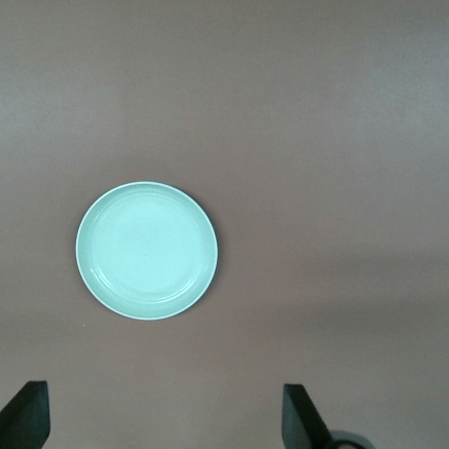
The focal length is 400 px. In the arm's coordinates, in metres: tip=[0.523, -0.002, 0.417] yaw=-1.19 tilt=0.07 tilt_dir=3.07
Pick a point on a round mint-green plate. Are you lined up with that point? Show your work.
Round mint-green plate: pixel (146, 238)
Spot straight below the gripper: (193, 239)
Offset right in the image ≈ -0.069 m
Offset up in the image ≈ 0.001 m
Image right, in the arm's axes = (cos(yaw), sin(yaw)) = (cos(-1.19), sin(-1.19)) = (0.372, -0.928)
Image up, in the arm's axes = (-sin(yaw), cos(yaw)) = (0.928, 0.372)
Move = offset right × image right + offset up × image up = -0.069 × (0.372, -0.928) + 0.001 × (0.928, 0.372) = (-0.025, 0.064) m
Goal = tip + move = (0.523, -0.002) + (-0.025, 0.064) = (0.498, 0.062) m
Distance to move = √((-0.025)² + 0.064²) = 0.069 m
Lined up (within 0.02 m)? 0.069 ≥ 0.02, so no
